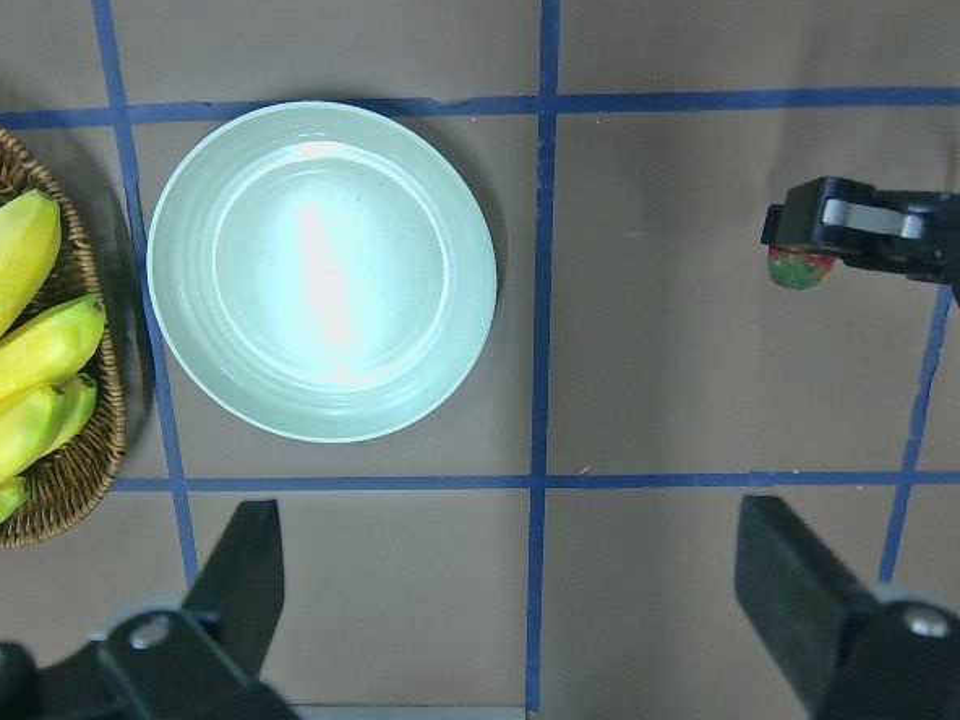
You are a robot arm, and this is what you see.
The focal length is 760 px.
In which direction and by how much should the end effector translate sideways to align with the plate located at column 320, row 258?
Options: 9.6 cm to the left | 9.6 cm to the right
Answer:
9.6 cm to the left
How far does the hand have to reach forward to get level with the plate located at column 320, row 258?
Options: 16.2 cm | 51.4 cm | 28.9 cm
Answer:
28.9 cm
